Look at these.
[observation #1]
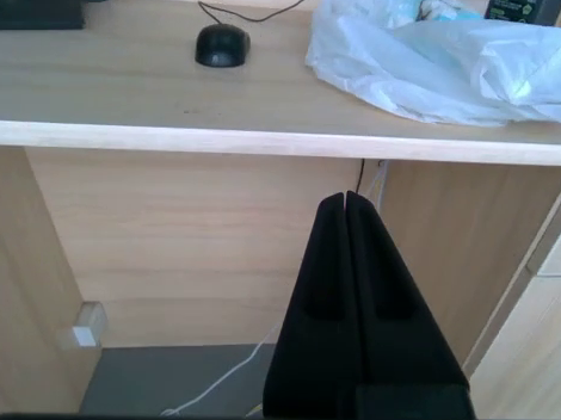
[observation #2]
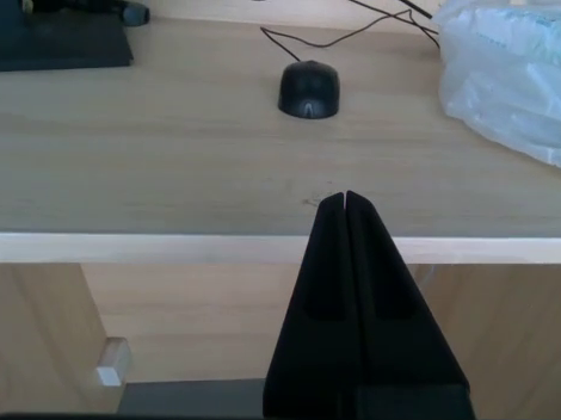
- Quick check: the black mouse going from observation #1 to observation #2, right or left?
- Right
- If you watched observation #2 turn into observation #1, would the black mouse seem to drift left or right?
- Left
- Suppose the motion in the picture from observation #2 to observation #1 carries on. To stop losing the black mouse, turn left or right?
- Left
